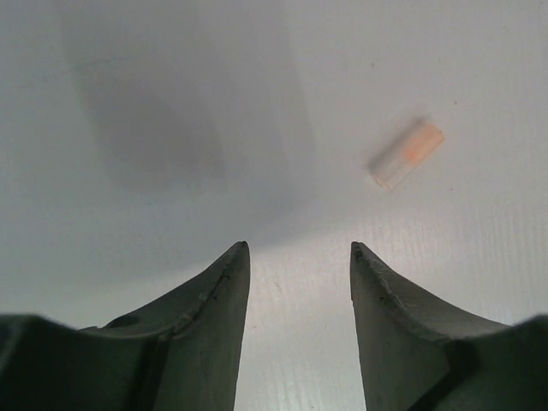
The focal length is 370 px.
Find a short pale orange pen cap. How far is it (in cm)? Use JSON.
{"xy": [418, 141], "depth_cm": 19.0}
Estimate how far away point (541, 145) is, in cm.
20.7
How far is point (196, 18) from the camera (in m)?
0.156
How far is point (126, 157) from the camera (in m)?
0.161
